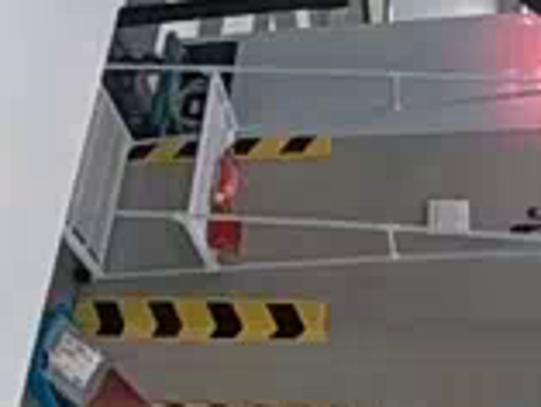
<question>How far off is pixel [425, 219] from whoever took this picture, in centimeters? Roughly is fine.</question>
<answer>about 232 cm</answer>
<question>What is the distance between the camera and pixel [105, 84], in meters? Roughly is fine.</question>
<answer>about 2.58 m</answer>
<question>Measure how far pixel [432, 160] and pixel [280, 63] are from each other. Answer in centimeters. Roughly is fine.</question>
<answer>about 73 cm</answer>
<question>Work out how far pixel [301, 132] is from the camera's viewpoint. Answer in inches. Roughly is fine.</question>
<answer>about 102 in</answer>
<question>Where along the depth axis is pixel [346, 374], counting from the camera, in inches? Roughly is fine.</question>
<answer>about 98 in</answer>
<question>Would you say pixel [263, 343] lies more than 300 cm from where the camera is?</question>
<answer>no</answer>
